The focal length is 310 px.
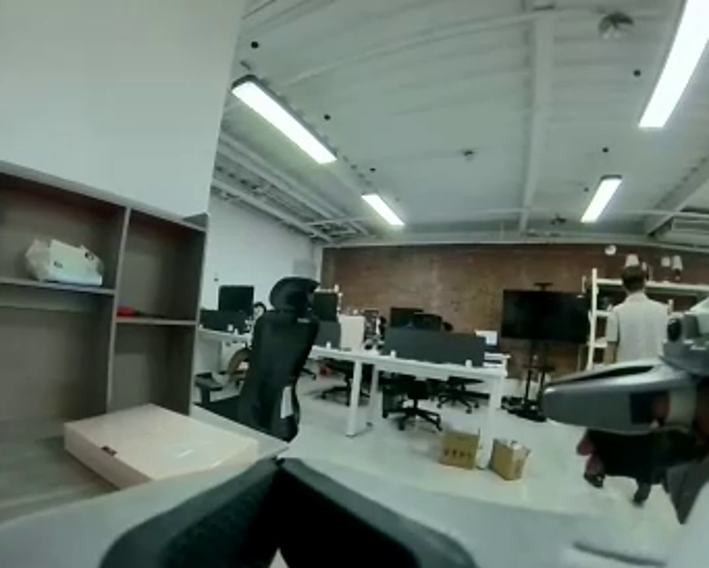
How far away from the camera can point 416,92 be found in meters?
2.396

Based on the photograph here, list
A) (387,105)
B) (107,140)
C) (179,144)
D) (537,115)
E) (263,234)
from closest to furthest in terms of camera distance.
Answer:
(107,140) < (179,144) < (537,115) < (387,105) < (263,234)

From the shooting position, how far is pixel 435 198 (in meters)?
4.527

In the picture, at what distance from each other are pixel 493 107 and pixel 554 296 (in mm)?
3015

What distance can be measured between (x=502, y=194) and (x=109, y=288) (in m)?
4.555

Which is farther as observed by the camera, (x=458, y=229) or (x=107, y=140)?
(x=458, y=229)

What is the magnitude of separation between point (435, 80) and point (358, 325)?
81.57 inches

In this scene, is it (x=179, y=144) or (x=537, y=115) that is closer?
(x=179, y=144)

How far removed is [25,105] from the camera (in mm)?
429

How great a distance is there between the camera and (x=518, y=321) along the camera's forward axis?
4.510 m

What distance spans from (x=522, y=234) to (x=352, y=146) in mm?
3237

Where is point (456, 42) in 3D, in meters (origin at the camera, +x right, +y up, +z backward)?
(0.735, 1.574, -1.849)

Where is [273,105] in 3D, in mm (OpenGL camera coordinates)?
(-490, 1207, -1918)

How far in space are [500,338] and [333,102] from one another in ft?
12.857

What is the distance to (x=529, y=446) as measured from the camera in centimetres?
276.4

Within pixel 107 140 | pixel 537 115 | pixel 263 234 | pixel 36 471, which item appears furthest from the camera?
pixel 263 234

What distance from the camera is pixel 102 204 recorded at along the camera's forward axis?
577 mm

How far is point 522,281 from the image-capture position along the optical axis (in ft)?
16.091

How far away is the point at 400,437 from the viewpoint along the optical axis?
2.760 metres

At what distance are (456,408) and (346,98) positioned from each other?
3.707 metres

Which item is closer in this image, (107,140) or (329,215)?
(107,140)

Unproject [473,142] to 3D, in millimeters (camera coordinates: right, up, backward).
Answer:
(1209, 1395, -3054)

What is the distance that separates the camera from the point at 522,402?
166.96 inches
